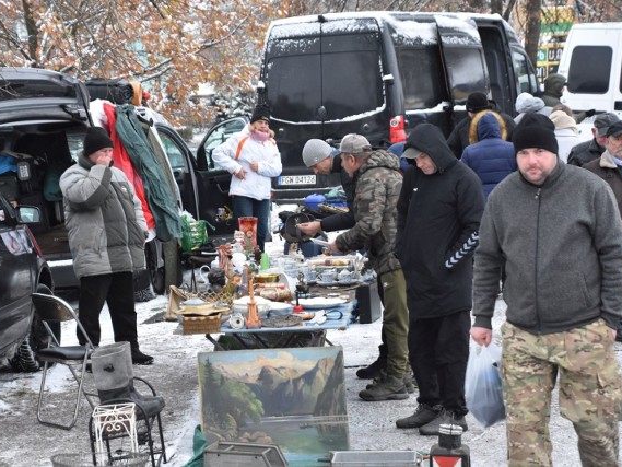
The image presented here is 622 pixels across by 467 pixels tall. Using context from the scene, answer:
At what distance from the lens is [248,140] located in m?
20.3

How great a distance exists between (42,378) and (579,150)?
16.9 ft

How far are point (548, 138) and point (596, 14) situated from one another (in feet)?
102

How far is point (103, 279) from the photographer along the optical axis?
14339mm

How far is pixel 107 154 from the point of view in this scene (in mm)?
13995

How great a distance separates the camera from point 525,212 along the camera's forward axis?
8486 mm

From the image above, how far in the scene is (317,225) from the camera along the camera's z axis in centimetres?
1296

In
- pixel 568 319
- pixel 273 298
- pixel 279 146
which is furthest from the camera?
pixel 279 146

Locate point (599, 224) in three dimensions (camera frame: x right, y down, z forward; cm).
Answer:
(124, -4, 828)

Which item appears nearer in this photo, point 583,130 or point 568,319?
point 568,319

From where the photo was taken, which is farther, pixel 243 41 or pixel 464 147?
pixel 243 41

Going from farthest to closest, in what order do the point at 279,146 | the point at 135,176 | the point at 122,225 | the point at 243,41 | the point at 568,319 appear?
the point at 243,41
the point at 279,146
the point at 135,176
the point at 122,225
the point at 568,319

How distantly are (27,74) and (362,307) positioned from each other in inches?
209

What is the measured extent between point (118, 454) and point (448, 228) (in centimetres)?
232

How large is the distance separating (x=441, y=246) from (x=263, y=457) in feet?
8.40

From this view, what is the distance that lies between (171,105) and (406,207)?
24.5 meters

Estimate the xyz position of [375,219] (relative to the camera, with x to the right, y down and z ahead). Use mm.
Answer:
(405, -89, 12066)

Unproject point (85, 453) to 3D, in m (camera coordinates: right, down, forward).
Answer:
(-1.33, 1.30, 11.37)

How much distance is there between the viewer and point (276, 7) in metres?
36.5

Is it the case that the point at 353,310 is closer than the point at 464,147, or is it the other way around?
the point at 353,310

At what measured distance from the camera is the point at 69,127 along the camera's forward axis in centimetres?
1890

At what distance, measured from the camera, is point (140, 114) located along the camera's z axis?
1884 centimetres

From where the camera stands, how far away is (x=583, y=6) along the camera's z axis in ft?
120
